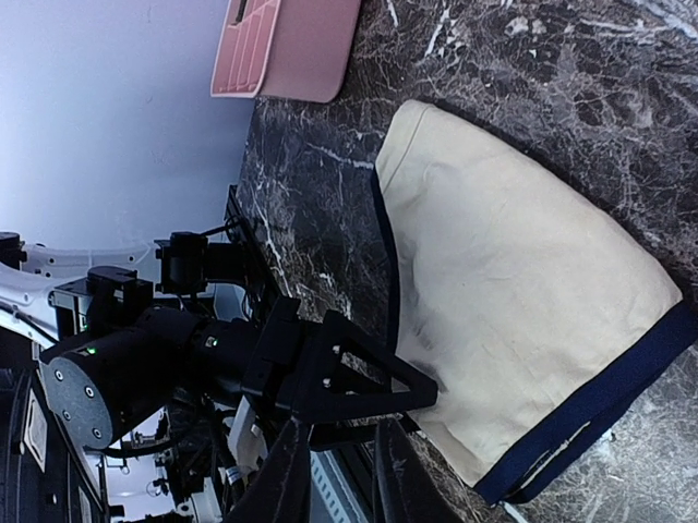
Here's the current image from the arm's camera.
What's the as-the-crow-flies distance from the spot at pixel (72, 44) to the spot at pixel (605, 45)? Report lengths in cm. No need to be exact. About 70 cm
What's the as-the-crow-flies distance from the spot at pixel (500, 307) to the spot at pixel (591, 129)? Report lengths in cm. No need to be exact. About 10 cm
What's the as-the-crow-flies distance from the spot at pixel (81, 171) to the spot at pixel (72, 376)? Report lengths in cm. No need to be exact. About 57 cm
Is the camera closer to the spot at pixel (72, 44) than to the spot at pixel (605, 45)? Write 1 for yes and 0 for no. 0
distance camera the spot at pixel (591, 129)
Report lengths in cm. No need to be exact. About 14 cm
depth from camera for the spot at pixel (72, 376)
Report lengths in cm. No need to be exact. About 15 cm
